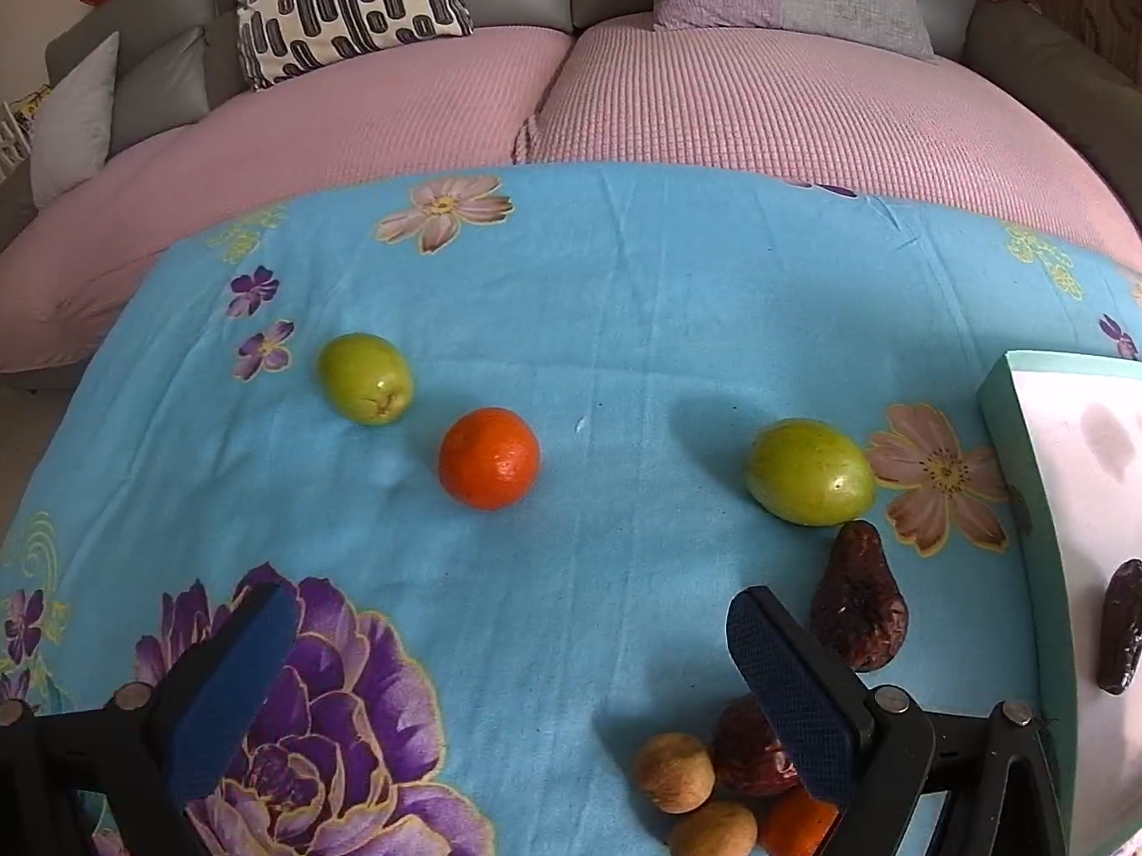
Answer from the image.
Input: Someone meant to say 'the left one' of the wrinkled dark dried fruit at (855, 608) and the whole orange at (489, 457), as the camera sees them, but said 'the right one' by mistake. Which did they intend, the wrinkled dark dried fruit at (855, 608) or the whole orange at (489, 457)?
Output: the whole orange
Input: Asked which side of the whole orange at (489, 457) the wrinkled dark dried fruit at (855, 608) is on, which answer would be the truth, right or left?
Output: right
